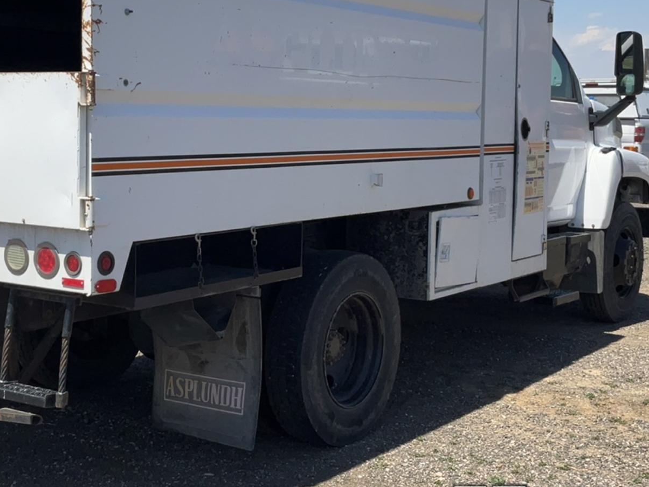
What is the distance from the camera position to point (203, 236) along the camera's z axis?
486 centimetres

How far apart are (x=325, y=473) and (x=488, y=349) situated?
306 centimetres

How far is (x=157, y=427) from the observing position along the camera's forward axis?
18.0ft

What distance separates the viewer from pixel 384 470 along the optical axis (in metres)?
5.40

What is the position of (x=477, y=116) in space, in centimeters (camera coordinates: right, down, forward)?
(97, -81, 674)

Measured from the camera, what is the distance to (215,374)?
5.30 m

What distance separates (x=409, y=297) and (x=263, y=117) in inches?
75.2

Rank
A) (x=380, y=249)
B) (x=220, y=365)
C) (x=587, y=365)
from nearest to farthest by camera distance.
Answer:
(x=220, y=365), (x=380, y=249), (x=587, y=365)

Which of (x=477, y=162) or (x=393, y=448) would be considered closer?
(x=393, y=448)

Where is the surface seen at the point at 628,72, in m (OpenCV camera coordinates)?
(2.28, -1.29, 8.01)

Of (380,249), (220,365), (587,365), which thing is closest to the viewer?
(220,365)

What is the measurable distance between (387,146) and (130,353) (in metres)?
2.13

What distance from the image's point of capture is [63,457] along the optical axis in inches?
216

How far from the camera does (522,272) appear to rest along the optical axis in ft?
24.4

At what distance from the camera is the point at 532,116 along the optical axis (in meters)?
7.42

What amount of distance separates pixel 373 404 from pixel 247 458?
32.8 inches

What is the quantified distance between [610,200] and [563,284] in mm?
758

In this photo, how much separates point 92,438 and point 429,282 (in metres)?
2.14

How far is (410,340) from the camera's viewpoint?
8.22 m

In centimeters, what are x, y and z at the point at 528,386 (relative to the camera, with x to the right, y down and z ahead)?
(135, 94, 712)

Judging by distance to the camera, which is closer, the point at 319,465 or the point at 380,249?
the point at 319,465

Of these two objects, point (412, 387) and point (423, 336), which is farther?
point (423, 336)

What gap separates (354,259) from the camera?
5.75 m
